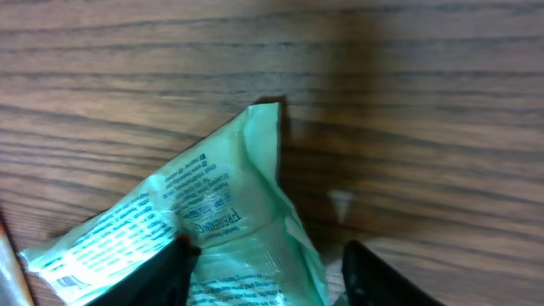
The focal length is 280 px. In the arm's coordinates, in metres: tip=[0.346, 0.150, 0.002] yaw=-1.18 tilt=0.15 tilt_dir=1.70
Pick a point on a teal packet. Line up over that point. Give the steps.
Teal packet: at (212, 198)
Where the gripper would land: (268, 253)
Gap right in the picture ≈ -0.018 m
Gap up in the picture ≈ 0.022 m
Picture right, in the arm's axes = (cos(yaw), sin(yaw)) = (cos(-1.18), sin(-1.18)) = (0.381, -0.925)
Picture up, in the arm's axes = (-sin(yaw), cos(yaw)) = (0.925, 0.381)
Move = gap right · picture right + gap up · picture up = -0.018 · (0.381, -0.925) + 0.022 · (0.925, 0.381) = (0.013, 0.025) m
Target = tip + move = (0.346, 0.150) + (0.013, 0.025) = (0.359, 0.175) m
Length of the move = √(0.013² + 0.025²) = 0.028 m
Lined up before the move (within 0.02 m)? 0.028 ≥ 0.02, so no
